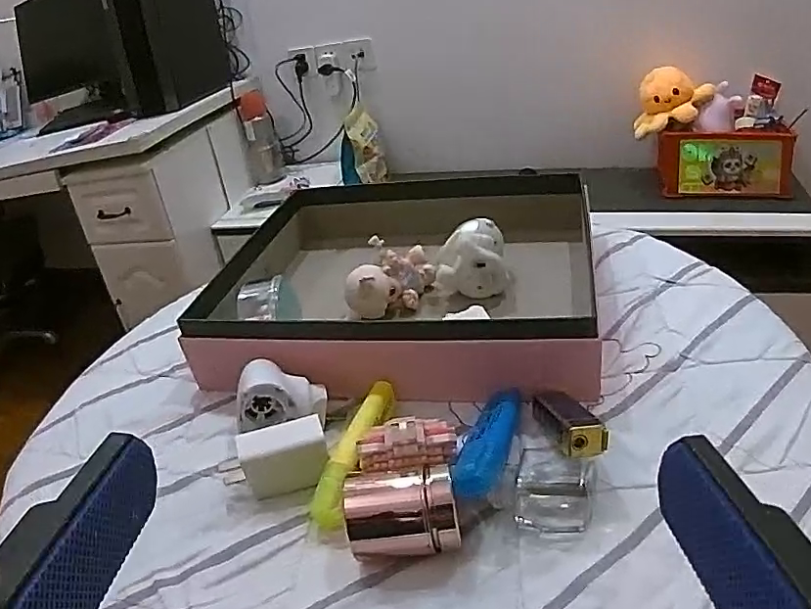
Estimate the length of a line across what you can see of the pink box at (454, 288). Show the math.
Real size ≈ 29.3 cm
Edge pixels: (204, 288), (593, 288)
Size in the image = 593 - 204 = 389 px
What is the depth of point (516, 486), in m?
0.286
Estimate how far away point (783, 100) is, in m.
1.264
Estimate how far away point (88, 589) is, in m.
0.076
